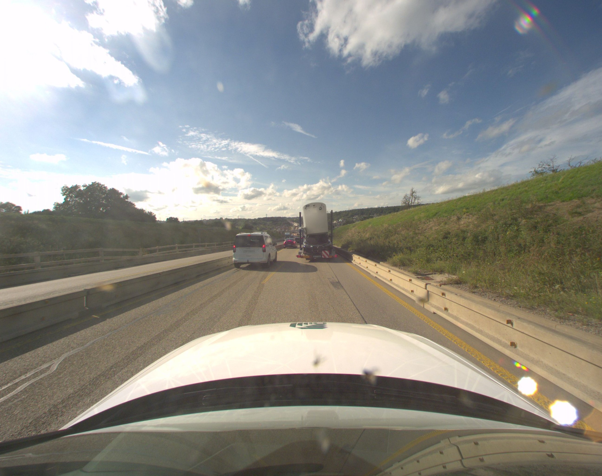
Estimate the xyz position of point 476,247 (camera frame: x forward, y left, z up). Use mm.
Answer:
(9019, -6860, -414)

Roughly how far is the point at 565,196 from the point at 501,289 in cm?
1340

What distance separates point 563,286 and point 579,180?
584 inches

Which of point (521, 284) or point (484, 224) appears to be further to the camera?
point (484, 224)

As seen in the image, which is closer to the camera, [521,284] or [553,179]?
[521,284]

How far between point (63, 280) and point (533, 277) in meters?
16.1

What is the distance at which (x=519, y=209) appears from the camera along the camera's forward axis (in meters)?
13.6

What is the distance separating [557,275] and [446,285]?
7.09 ft

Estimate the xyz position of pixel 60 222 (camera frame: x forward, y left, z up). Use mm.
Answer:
(47392, 51484, 2960)

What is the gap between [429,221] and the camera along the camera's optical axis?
884 inches

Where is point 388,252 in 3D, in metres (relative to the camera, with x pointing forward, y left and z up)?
(13.19, -4.85, -0.89)

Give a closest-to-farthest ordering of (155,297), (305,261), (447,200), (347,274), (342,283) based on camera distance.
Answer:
(155,297) → (342,283) → (347,274) → (305,261) → (447,200)

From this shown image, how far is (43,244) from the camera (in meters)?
38.3

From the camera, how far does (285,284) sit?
24.1 ft

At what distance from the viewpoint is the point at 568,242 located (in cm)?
698

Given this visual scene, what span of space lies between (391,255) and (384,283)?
261 inches

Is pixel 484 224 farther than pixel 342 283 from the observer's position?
Yes

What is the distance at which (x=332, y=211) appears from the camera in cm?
1728

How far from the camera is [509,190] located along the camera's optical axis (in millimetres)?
19219

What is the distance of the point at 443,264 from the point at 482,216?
10613mm

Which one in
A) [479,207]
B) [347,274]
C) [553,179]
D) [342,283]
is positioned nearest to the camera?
[342,283]

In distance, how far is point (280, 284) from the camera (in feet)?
24.1

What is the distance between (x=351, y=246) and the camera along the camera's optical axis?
2379 cm
